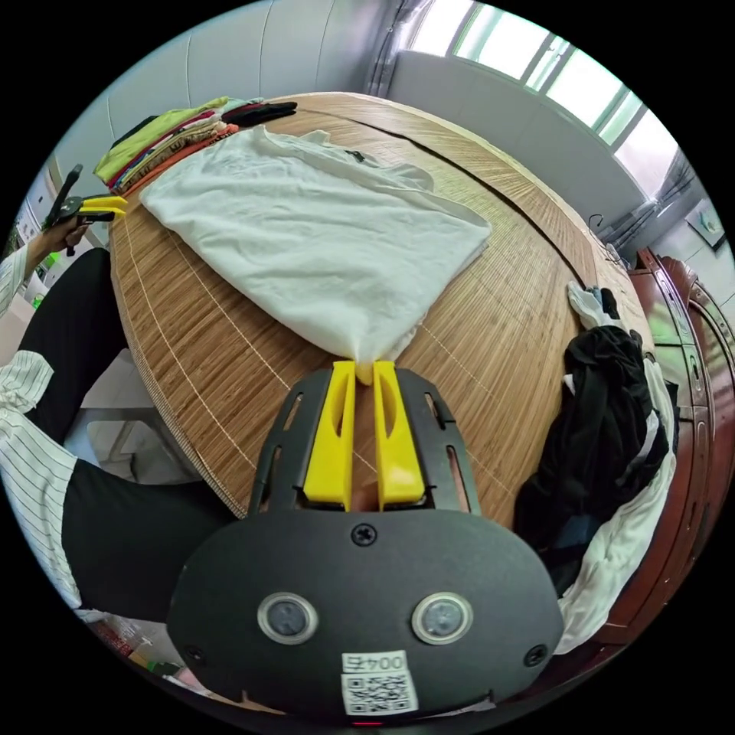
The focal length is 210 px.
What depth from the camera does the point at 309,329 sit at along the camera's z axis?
179 mm

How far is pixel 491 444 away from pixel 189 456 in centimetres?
30.6

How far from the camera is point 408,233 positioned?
24.6 centimetres

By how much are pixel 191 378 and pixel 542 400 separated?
0.419m

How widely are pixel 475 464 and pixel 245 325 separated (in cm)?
27.2

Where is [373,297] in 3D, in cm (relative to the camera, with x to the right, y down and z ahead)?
(0.3, -7.2, 19.5)

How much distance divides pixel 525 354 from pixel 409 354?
0.583 feet

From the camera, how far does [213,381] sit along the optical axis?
0.169 m

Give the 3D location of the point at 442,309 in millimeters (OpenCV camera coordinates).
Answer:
(84, -74, 233)

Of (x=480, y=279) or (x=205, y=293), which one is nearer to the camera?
(x=205, y=293)

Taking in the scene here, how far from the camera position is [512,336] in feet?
0.813

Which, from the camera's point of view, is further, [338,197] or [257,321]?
[338,197]

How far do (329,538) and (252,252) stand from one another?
268 mm

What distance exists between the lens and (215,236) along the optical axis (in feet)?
0.632

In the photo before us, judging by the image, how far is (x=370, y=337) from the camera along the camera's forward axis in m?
0.180

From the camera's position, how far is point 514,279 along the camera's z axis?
0.931ft

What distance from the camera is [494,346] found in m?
0.237

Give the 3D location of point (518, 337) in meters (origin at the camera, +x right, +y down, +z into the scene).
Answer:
(0.206, -0.049, 0.250)

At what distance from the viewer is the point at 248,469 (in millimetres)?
157

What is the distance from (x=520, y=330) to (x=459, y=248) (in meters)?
0.141

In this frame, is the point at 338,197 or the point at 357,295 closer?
the point at 357,295
